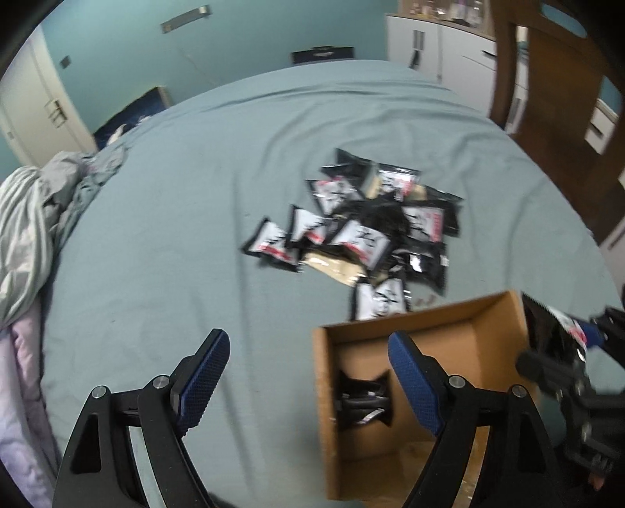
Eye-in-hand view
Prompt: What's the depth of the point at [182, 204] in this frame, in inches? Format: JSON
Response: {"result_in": 13.4}

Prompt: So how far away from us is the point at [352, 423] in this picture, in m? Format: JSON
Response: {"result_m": 0.180}

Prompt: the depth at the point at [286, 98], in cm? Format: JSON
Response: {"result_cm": 49.1}

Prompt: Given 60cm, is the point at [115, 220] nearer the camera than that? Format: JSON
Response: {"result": true}

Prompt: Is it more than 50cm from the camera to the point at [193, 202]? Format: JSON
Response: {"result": false}

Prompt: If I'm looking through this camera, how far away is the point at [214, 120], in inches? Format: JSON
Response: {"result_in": 19.1}

